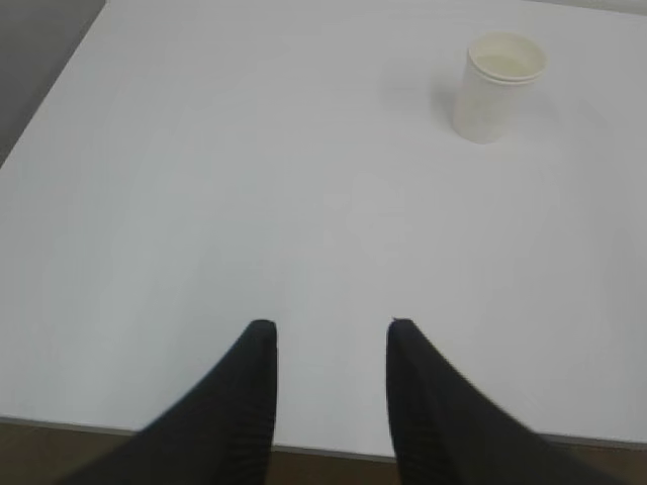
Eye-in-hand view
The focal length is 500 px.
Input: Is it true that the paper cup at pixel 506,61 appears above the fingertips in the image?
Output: Yes.
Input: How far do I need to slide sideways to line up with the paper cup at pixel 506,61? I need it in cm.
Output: About 16.8 cm to the right, I think.
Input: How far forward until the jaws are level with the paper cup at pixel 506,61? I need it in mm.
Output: Around 396 mm forward.
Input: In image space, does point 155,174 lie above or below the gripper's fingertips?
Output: Point 155,174 appears above the gripper's fingertips in the frame.
